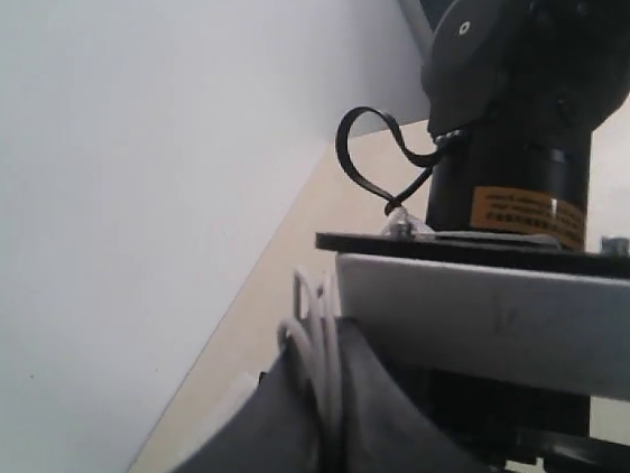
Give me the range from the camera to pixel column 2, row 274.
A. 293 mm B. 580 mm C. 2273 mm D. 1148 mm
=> B. 580 mm
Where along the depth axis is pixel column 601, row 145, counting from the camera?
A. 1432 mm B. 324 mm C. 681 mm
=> C. 681 mm
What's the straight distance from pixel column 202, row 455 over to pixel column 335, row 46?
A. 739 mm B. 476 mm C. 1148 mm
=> C. 1148 mm
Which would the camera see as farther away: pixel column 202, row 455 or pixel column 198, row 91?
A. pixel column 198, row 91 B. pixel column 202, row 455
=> A. pixel column 198, row 91
